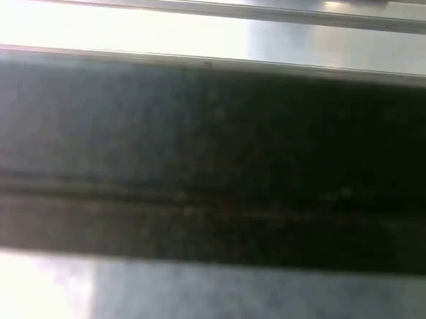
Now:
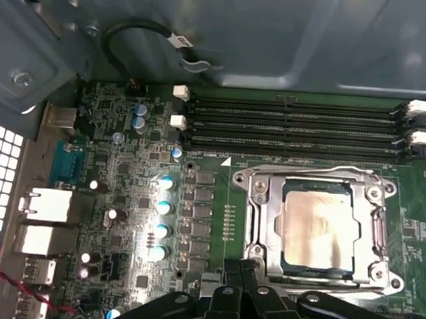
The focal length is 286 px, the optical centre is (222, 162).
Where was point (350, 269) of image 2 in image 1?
out of view
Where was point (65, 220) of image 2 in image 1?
out of view
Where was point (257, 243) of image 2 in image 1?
out of view
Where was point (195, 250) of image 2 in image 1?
out of view
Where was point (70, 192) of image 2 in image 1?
out of view
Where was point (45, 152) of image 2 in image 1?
out of view
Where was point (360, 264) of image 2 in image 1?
out of view
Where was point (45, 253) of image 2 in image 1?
out of view
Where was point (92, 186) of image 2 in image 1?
out of view
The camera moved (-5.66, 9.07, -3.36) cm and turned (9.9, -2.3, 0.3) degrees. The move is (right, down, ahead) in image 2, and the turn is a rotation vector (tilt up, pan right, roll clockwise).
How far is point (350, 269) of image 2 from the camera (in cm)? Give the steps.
In image 1: out of view, so can't triangulate
Depth by eye ~ 16.1 cm
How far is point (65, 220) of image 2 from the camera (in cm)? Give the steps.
In image 1: out of view, so can't triangulate
Depth by eye ~ 14.7 cm
